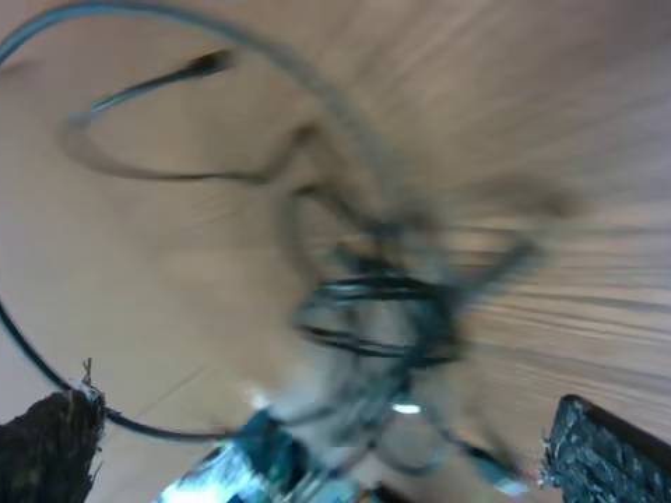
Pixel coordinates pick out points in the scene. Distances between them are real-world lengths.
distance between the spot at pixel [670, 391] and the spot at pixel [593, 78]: 122 millimeters.
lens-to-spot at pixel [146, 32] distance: 303 millimeters.
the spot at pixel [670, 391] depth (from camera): 169 millimeters.
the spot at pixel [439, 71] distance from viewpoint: 158 millimeters.
